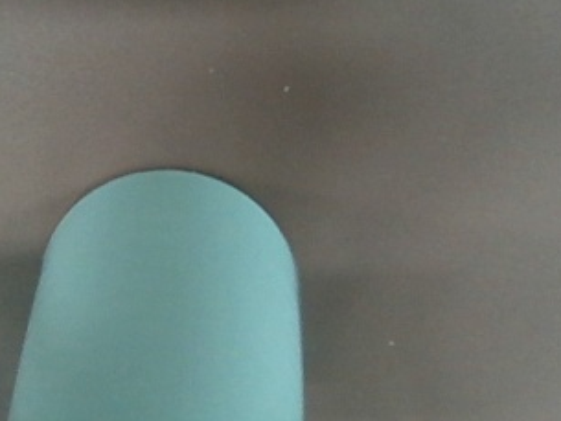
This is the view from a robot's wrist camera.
The spot at (458, 228) is at a depth of 183 millimetres.
The spot at (547, 372) sits 209 millimetres from the camera.
Of the spot at (59, 377) and the spot at (258, 153), the one in front from the camera's view is the spot at (59, 377).
The spot at (457, 32) sits 159 millimetres from the camera.
